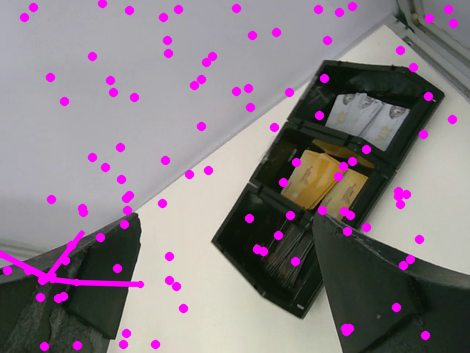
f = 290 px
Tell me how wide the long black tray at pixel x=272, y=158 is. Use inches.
7.2 inches
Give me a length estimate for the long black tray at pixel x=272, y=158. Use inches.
14.3 inches
